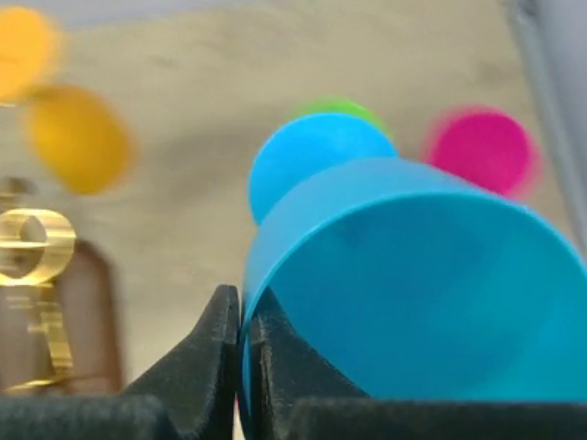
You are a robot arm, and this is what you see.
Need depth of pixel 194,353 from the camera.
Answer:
Its depth is about 9.8cm.
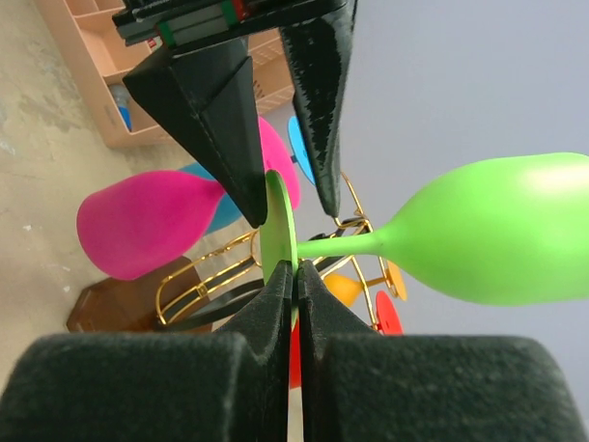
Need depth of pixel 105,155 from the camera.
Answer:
Its depth is about 50.6cm.
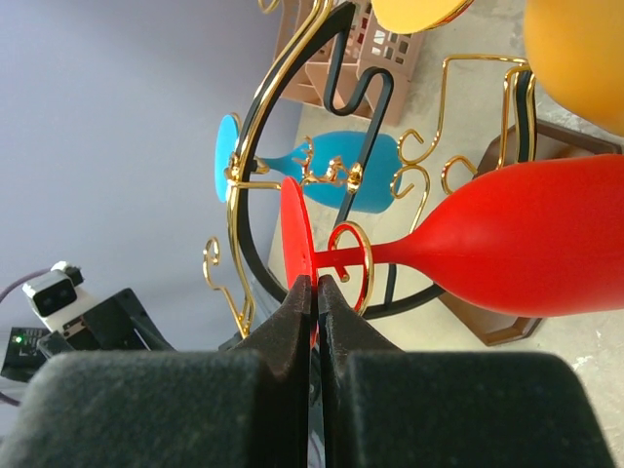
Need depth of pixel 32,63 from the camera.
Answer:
Its depth is about 62.8cm.
